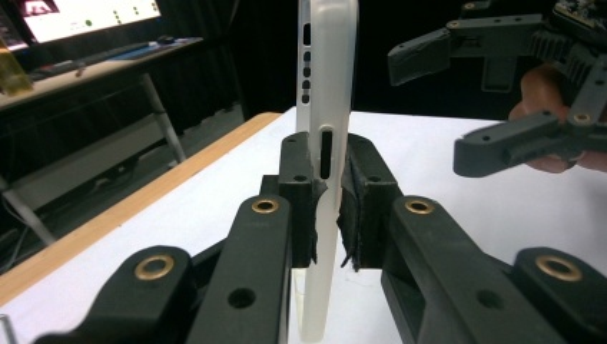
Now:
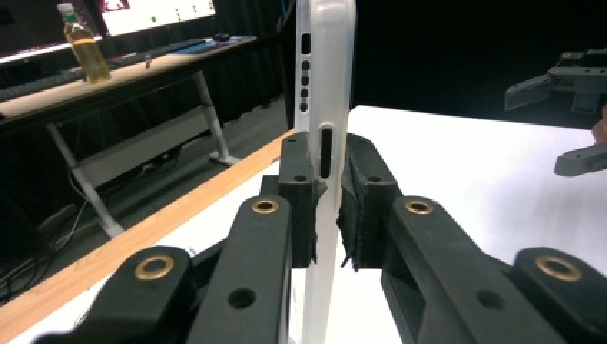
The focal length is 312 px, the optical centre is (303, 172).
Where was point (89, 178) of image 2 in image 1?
[26, 200]
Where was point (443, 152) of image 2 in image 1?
hidden
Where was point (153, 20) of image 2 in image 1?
[89, 24]
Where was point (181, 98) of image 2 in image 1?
[131, 106]
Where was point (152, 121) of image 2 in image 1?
[100, 132]
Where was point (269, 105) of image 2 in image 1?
[232, 108]
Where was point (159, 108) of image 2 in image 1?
[108, 118]
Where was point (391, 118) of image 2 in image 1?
hidden
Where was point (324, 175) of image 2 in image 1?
moved
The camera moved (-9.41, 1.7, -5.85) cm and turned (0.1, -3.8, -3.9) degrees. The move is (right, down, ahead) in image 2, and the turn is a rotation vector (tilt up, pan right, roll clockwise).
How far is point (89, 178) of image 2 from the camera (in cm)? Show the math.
In image 1: (26, 200)
Lens distortion: small
With the camera's turn undone = (26, 200) rotated by (-0.1, 3.8, 3.9) degrees = (60, 182)
Parallax in x = 60 - 89 = -29 px
Pixels from centre = 60 - 303 = -243 px
Depth = (focal length × move right - pixels from centre × move ahead) / parallax = (312 × (-9.41) - (-243) × (-5.85)) / (-29) = (-2935.92 - 1421.55) / (-29) = -4357.47 / (-29) = 150.3 cm
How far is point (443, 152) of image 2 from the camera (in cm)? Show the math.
In image 1: hidden, so can't triangulate
Depth by eye ≈ 49.5 cm
